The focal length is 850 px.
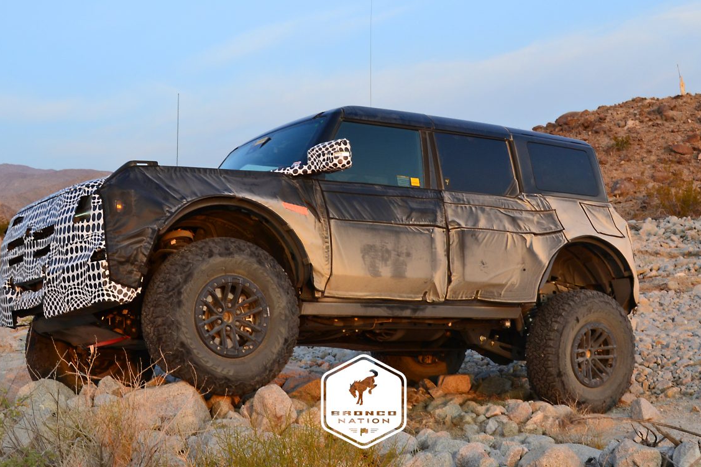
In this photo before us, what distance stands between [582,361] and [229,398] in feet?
9.58

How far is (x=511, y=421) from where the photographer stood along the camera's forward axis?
5914 millimetres

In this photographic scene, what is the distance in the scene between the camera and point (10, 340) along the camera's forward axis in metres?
10.5

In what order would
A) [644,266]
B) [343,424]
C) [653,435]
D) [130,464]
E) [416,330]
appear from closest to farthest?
[343,424] < [130,464] < [653,435] < [416,330] < [644,266]

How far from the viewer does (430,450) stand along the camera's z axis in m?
4.76

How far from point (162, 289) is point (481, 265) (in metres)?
2.38

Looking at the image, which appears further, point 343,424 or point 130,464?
point 130,464

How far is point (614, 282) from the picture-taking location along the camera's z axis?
7364mm

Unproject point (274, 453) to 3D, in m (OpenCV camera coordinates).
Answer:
(-0.28, 0.81, 3.12)

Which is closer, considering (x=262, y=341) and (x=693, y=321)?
(x=262, y=341)

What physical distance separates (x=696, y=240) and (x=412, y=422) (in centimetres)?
1285

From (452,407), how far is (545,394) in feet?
2.40

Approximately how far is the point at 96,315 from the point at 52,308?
10.2 inches

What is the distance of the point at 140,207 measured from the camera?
4.85m

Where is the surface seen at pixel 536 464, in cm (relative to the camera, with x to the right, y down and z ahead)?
(92, 114, 417)

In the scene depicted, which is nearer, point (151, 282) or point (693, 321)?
point (151, 282)

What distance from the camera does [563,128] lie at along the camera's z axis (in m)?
39.9

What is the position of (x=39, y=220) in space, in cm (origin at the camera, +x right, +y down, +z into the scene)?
(-196, -8, 533)

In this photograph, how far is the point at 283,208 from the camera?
17.2ft

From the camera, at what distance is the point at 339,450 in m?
3.02

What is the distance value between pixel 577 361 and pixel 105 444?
4.01 metres

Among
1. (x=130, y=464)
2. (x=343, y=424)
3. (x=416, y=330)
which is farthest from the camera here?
(x=416, y=330)

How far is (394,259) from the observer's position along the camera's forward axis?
567 centimetres
